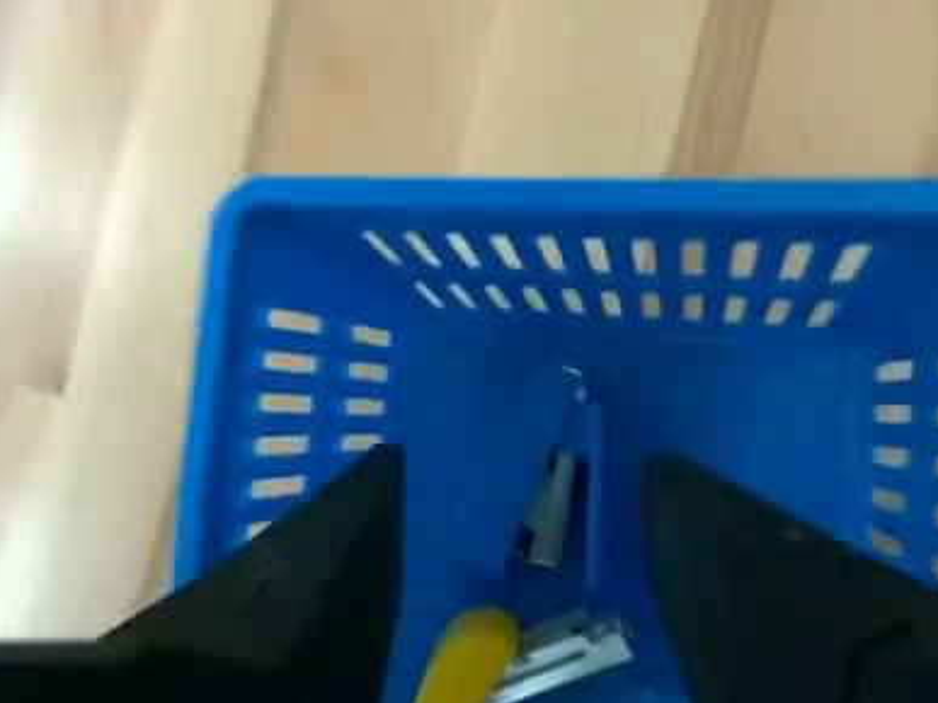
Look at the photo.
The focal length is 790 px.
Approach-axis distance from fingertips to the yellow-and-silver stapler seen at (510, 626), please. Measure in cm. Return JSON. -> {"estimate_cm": 2.6}
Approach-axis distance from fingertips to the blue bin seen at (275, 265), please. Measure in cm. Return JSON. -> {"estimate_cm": 2.2}
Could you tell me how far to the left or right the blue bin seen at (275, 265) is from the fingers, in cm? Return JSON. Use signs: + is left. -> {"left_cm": 3.8}
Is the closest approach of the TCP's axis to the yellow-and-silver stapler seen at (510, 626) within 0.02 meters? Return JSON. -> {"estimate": false}
